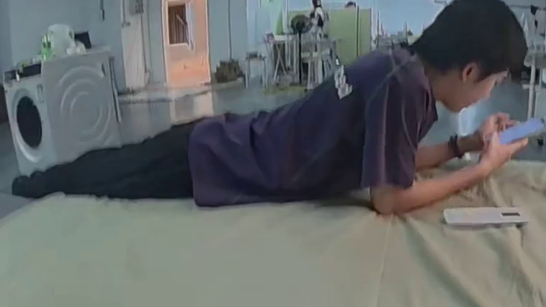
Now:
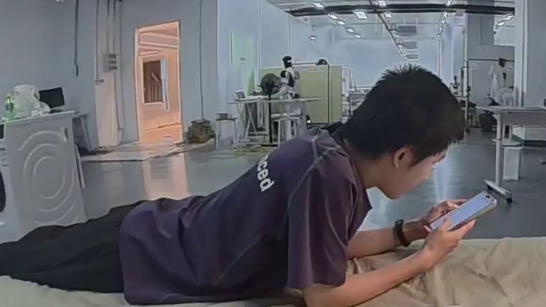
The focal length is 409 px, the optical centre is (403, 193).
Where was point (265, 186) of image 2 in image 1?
[343, 93]
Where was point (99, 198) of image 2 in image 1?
[130, 134]
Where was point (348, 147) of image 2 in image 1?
[421, 60]
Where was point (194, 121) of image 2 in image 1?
[222, 61]
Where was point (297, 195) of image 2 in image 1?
[374, 101]
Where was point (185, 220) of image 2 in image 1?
[257, 128]
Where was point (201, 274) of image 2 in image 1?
[273, 177]
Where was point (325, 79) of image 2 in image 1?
[354, 21]
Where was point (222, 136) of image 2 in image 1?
[251, 75]
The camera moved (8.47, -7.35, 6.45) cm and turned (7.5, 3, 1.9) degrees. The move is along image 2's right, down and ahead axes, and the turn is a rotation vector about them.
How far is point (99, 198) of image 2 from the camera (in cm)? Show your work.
Same point in image 1: (130, 134)
Lens distortion: too large to triangulate
Depth by eye: about 350.0 cm
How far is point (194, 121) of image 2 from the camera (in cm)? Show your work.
Same point in image 1: (222, 61)
Lens distortion: too large to triangulate
Depth by eye: about 658.8 cm
